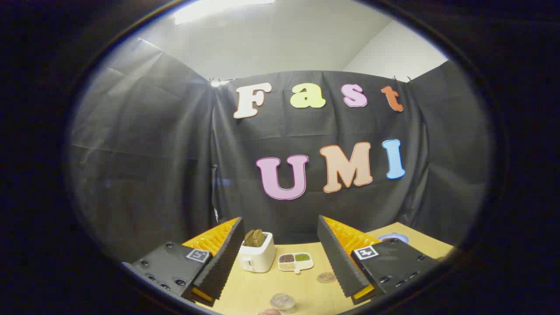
**Question:** Could you estimate how far the surface at (x=338, y=177) is from the camera in cm?
**Answer:** Roughly 84.2 cm.

**Question:** Now determine: the surface at (x=404, y=137) or the white toaster, which is farther from the camera?
**Answer:** That would be the surface at (x=404, y=137).

**Question:** Find the depth of the small divided dish. Answer in cm.
**Answer:** Estimated at 48.8 cm.

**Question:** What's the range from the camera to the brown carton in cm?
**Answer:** The camera can't see the brown carton from here.

**Question:** Of the surface at (x=305, y=92) and the surface at (x=191, y=173), which one is farther from the camera?
**Answer:** The farther one is the surface at (x=305, y=92).

